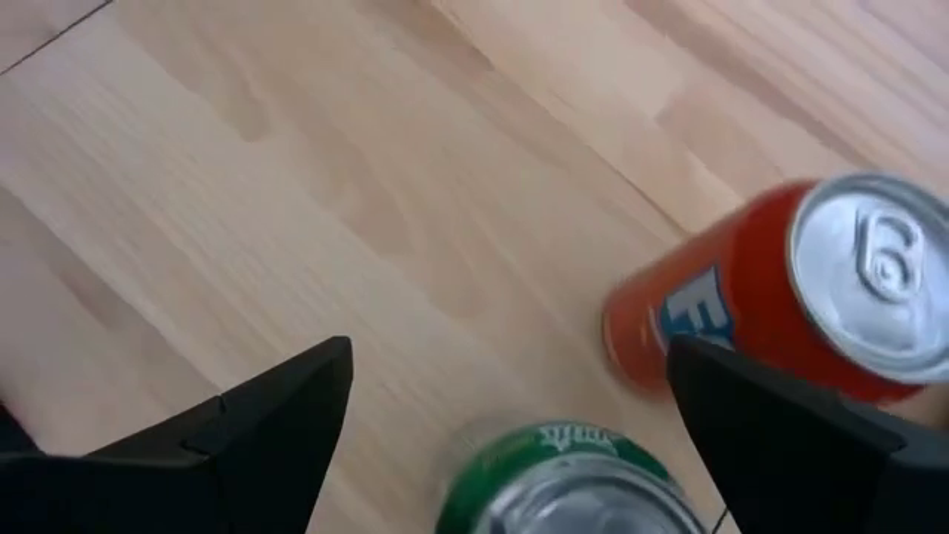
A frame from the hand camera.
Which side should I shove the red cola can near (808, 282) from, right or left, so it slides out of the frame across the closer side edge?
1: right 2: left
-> 2
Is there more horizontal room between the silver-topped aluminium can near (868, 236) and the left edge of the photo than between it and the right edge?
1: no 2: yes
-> 2
